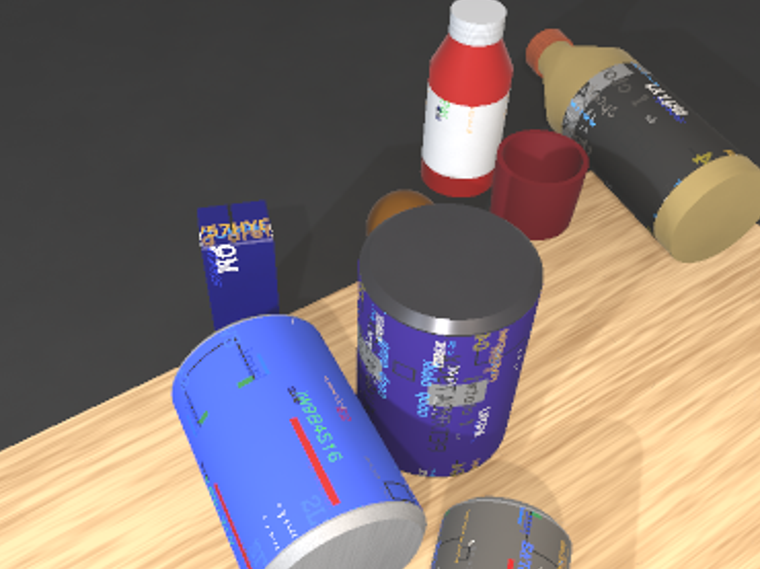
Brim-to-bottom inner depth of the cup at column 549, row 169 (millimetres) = 40
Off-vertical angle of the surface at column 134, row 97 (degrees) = 90
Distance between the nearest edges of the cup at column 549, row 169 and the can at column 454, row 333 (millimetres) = 103
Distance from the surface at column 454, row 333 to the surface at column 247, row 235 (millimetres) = 113
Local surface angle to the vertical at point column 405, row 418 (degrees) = 0
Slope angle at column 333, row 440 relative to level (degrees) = 17
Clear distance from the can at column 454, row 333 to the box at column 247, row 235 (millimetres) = 44
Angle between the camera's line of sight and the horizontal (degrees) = 46
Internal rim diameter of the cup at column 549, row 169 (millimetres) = 46
